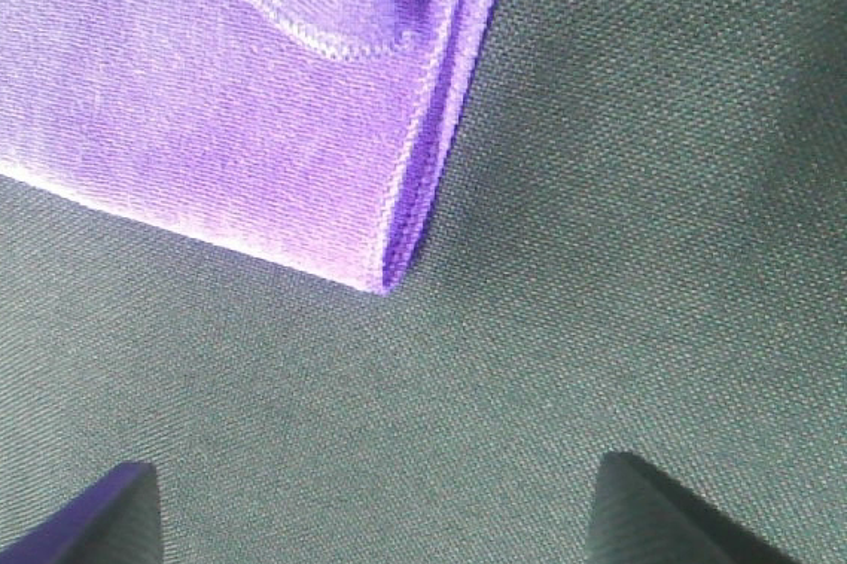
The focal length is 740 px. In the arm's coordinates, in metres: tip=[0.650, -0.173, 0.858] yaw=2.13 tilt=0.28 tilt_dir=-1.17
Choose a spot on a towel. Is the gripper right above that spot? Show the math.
Towel: at (267, 122)
Where the gripper would land: (470, 299)
Error right in the picture ≈ -0.065 m
Error up in the picture ≈ 0.053 m
Picture right, in the arm's axes = (cos(yaw), sin(yaw)) = (cos(2.13), sin(2.13)) = (-0.531, 0.848)
Picture up, in the arm's axes = (-sin(yaw), cos(yaw)) = (-0.848, -0.531)
Move = error right * picture right + error up * picture up = -0.065 * (-0.531, 0.848) + 0.053 * (-0.848, -0.531) = (-0.010, -0.083) m
Goal = tip + move = (0.650, -0.173) + (-0.010, -0.083) = (0.640, -0.256) m
Distance to move = sqrt((-0.010)^2 + (-0.083)^2) = 0.084 m
Lined up (within 0.02 m)? 0.084 >= 0.02, so no
